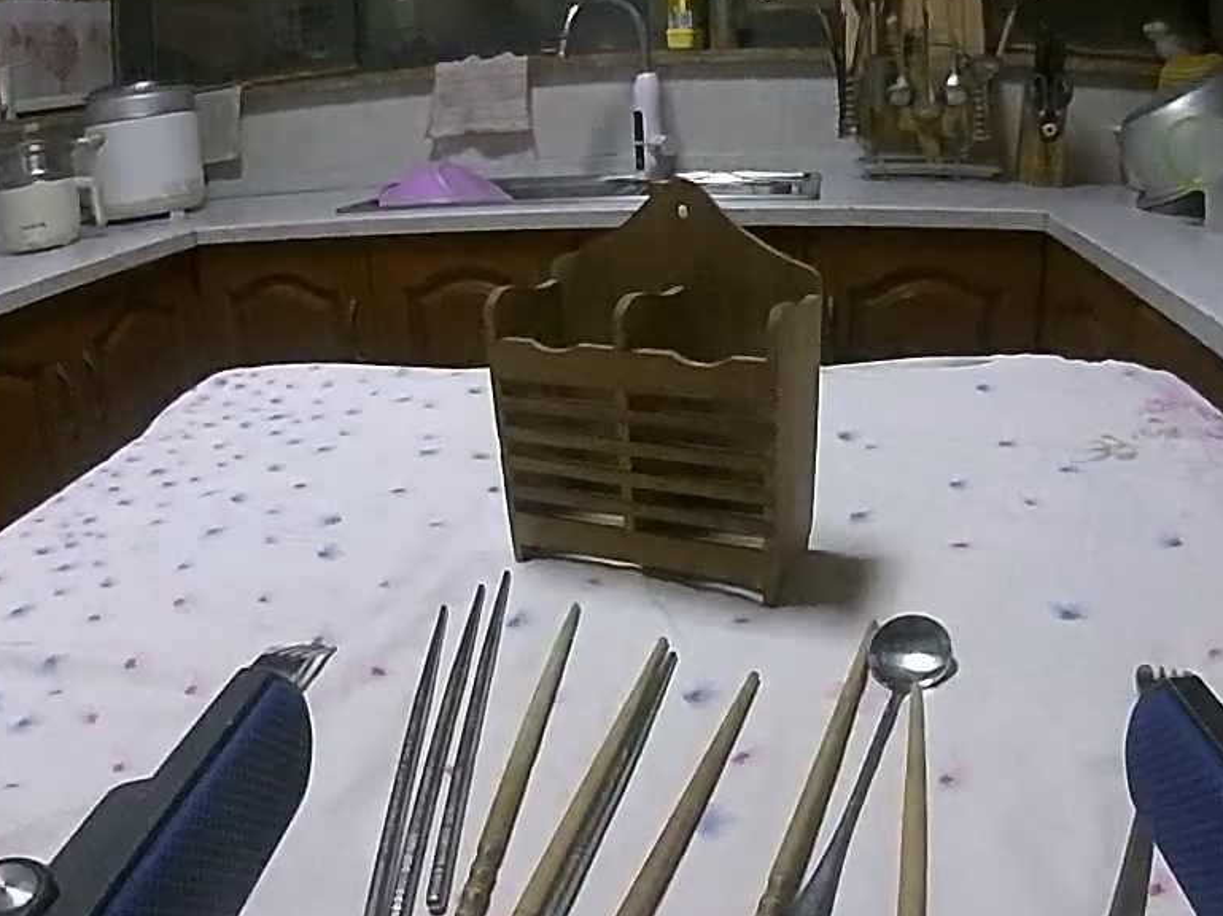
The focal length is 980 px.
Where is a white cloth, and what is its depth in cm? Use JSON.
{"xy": [476, 96], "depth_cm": 195.5}
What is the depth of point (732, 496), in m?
0.441
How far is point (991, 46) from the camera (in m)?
1.789
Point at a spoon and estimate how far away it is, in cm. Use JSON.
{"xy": [910, 649], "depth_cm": 38.9}
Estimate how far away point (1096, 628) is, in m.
0.406
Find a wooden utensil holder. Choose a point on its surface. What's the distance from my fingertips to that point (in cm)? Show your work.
Where the fingertips would meet: at (721, 666), depth ≈ 12.9 cm
Wooden utensil holder: at (654, 384), depth ≈ 43.9 cm
Ahead = object depth - fingertip depth = 43.9 - 12.9 = 31.0 cm
Right of the fingertips ≈ -2.7 cm
Down from the fingertips ≈ -4.2 cm
Straight-line distance = sqrt(ahead^2 + right^2 + down^2) = sqrt(31.0^2 + (-2.7)^2 + (-4.2)^2) = 31.4 cm
